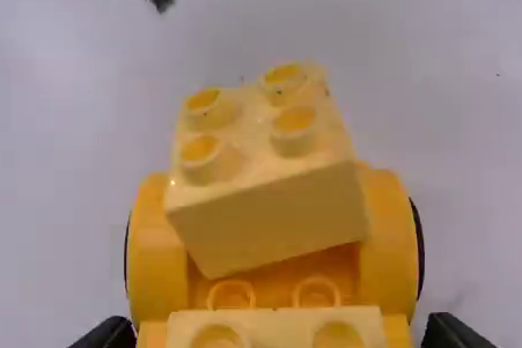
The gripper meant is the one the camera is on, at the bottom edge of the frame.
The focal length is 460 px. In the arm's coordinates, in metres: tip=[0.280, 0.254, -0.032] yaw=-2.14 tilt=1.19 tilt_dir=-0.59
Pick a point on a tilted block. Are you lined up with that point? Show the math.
Tilted block: pixel (264, 220)
Where the gripper would land if it went straight down: (281, 340)
Offset right in the image ≈ -0.003 m
Offset up in the image ≈ 0.006 m
Image right, in the arm's axes = (cos(yaw), sin(yaw)) = (cos(-2.14), sin(-2.14)) = (-0.539, -0.842)
Image up, in the arm's axes = (-sin(yaw), cos(yaw)) = (0.842, -0.539)
Move = offset right × image right + offset up × image up = -0.003 × (-0.539, -0.842) + 0.006 × (0.842, -0.539) = (0.007, -0.001) m
Target = tip + move = (0.280, 0.254) + (0.007, -0.001) = (0.287, 0.253) m
Distance to move = √(0.007² + (-0.001)²) = 0.007 m
Lined up (within 0.02 m)? 0.007 < 0.02, so yes
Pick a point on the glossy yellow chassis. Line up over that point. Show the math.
Glossy yellow chassis: pixel (156, 267)
Where the gripper would land if it went straight down: (281, 340)
Offset right in the image ≈ -0.023 m
Offset up in the image ≈ 0.004 m
Image right, in the arm's axes = (cos(yaw), sin(yaw)) = (cos(-2.14), sin(-2.14)) = (-0.539, -0.842)
Image up, in the arm's axes = (-sin(yaw), cos(yaw)) = (0.842, -0.539)
Move = offset right × image right + offset up × image up = -0.023 × (-0.539, -0.842) + 0.004 × (0.842, -0.539) = (0.016, 0.017) m
Target = tip + move = (0.280, 0.254) + (0.016, 0.017) = (0.296, 0.271) m
Distance to move = √(0.016² + 0.017²) = 0.023 m
Lined up before moving (within 0.02 m)? 0.023 ≥ 0.02, so no
